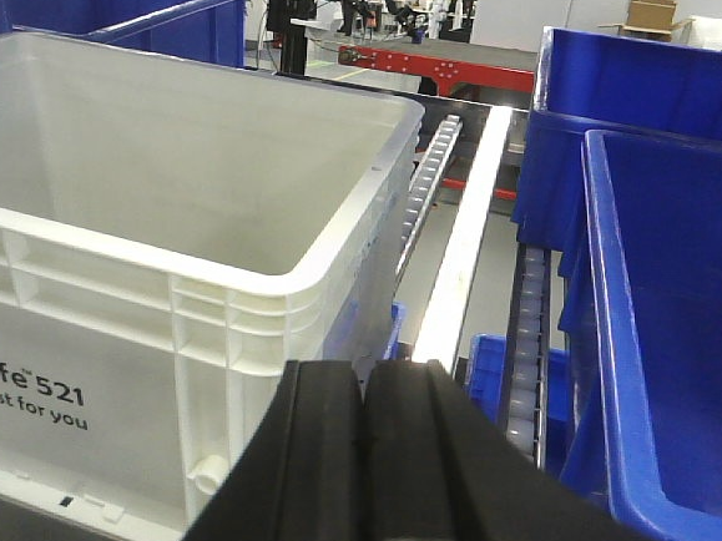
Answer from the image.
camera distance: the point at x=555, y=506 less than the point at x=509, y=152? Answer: Yes
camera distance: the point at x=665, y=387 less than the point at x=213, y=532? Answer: No
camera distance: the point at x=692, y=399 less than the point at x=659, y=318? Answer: Yes
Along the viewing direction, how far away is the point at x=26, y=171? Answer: 589 mm
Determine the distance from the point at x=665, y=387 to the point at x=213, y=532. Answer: 601 mm
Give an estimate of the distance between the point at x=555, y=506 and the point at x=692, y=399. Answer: 582 mm
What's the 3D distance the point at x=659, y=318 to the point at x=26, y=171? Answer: 664 mm
